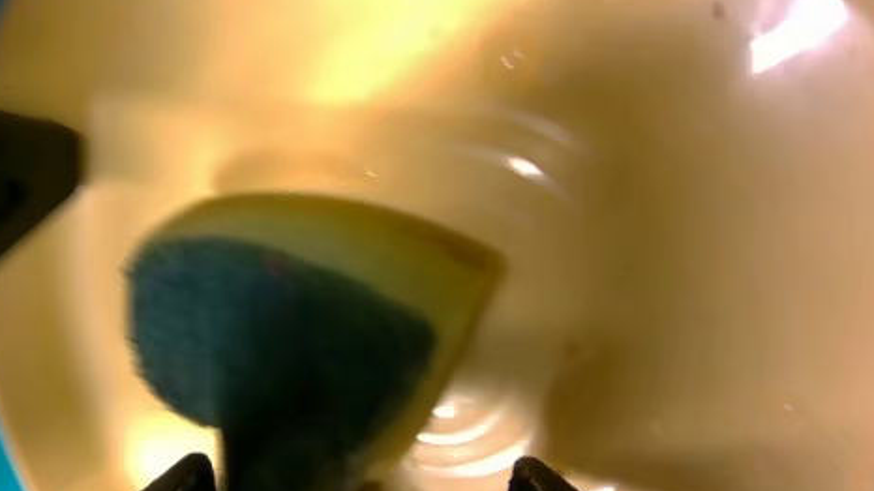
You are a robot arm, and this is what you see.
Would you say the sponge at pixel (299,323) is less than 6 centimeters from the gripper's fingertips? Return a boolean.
True
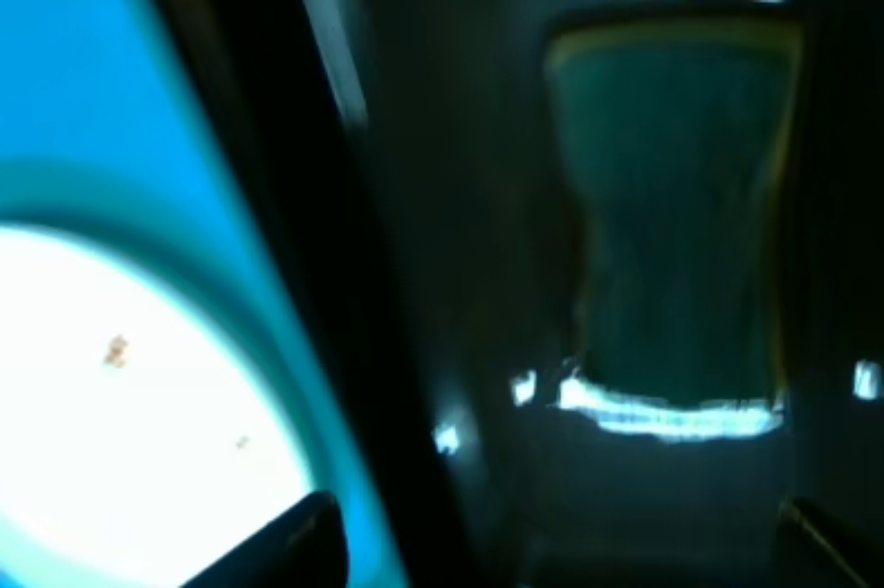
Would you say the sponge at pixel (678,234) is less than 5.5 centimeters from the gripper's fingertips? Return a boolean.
False
